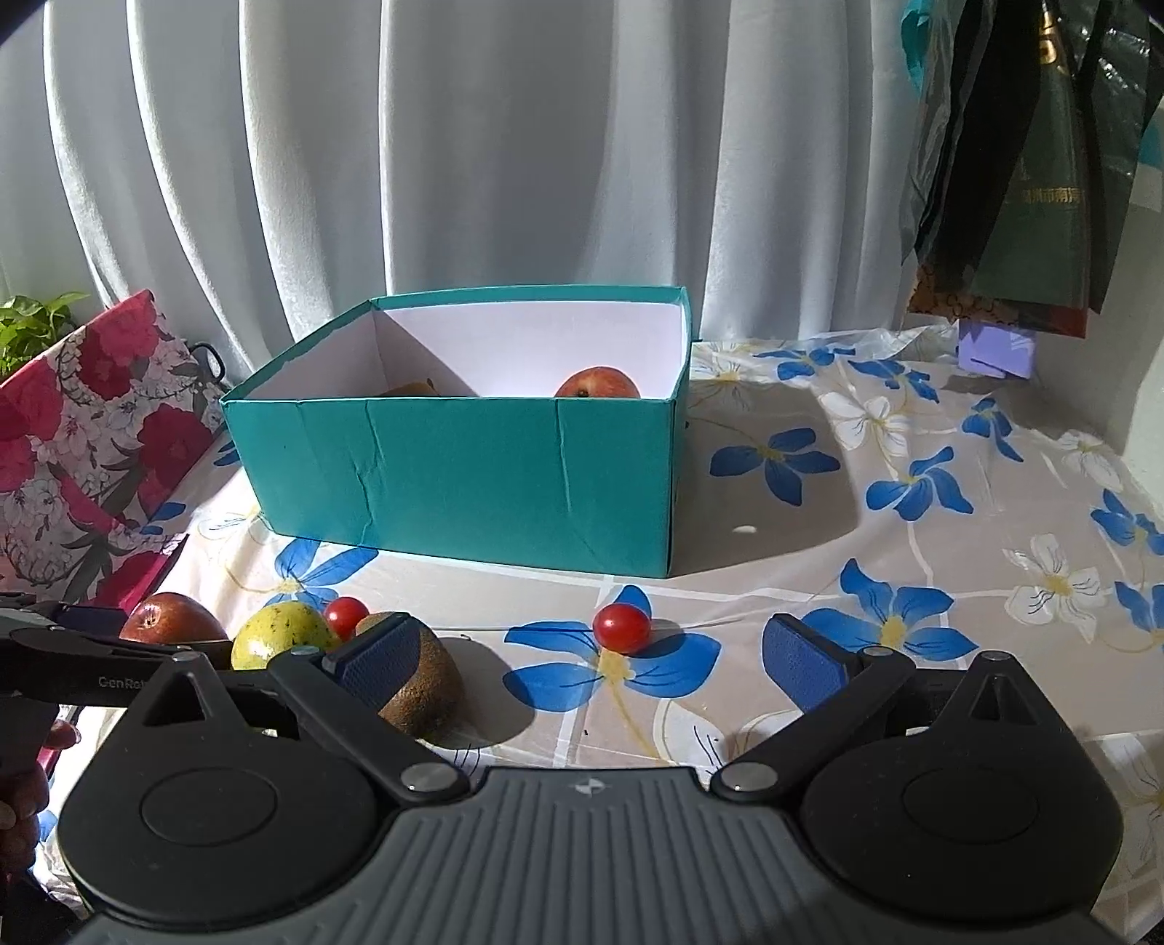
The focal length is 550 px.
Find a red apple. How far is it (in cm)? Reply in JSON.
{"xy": [599, 382], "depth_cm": 38.2}
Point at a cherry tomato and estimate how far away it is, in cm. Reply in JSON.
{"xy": [620, 627], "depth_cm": 25.3}
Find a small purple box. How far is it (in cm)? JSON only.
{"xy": [995, 347], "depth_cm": 36.1}
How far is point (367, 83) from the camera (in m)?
0.395
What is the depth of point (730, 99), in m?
0.426
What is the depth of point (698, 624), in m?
0.273
